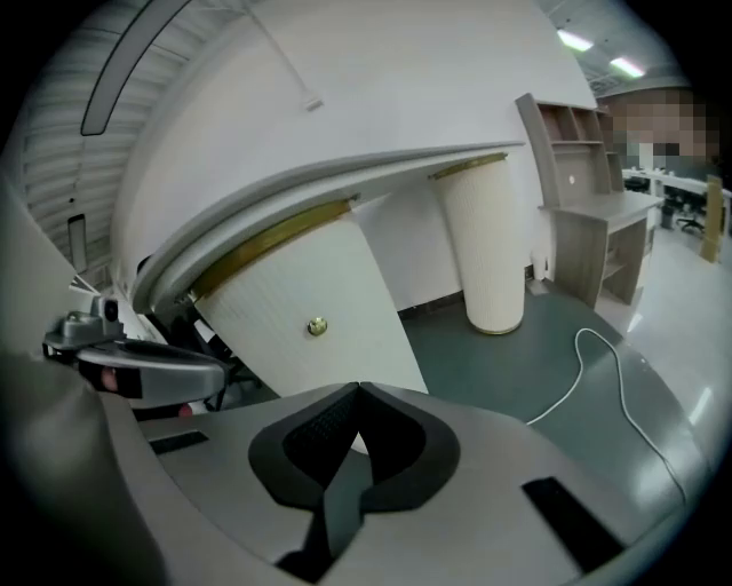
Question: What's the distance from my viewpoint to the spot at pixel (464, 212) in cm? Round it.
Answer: 50 centimetres

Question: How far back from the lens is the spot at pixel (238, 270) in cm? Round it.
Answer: 18 centimetres

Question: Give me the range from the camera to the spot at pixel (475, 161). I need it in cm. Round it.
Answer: 38 centimetres

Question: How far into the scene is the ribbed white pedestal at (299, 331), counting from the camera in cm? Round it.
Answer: 22 centimetres

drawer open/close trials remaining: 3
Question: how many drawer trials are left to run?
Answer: There are 3 drawer trials left.

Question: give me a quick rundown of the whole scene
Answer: Wide fisheye view of an indoor space with white walls and a dark green floor that gives way to a shiny pale one. A light-topped table or console with off-white, gold-trimmed supports stands by the wall, and a wooden desk with a hutch is to the right. A white cable lies on the floor, and there are more desks and chairs in the background.

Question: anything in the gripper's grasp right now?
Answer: No, nothing visible in it

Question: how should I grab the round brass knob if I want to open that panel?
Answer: Pinch it gently, pull straight out

